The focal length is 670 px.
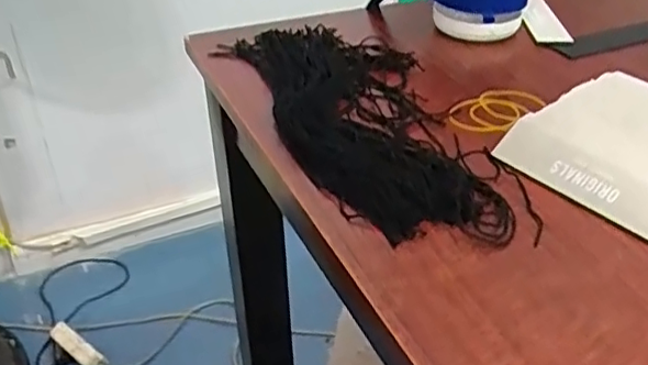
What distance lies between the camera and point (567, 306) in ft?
1.059

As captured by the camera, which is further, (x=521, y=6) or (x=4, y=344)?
(x=4, y=344)

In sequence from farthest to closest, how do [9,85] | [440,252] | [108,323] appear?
[108,323]
[9,85]
[440,252]

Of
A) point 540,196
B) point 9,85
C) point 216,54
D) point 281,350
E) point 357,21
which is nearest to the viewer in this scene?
point 540,196

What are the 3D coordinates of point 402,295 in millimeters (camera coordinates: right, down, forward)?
(38, 55, 327)

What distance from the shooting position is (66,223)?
4.545ft

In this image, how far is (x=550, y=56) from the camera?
1.941ft

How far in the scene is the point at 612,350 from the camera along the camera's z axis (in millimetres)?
301

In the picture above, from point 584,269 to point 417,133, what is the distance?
0.154 m

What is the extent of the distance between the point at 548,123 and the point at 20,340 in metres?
1.124

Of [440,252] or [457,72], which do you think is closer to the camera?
[440,252]

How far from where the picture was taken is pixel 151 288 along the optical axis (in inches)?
56.38

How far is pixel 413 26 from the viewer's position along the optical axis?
2.297 feet

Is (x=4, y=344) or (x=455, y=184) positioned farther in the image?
(x=4, y=344)

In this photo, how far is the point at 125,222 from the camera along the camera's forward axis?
4.704 ft

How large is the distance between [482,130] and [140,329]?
3.320 ft

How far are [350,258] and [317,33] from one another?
30.7cm

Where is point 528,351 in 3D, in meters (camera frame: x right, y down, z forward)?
(0.092, 0.075, 0.299)

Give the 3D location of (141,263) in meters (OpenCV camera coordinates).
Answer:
(-0.398, 0.176, 1.456)

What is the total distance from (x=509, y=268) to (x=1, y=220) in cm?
125.4

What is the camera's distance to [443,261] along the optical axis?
353mm

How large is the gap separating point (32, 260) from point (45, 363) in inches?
10.61

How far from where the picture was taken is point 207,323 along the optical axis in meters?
1.311
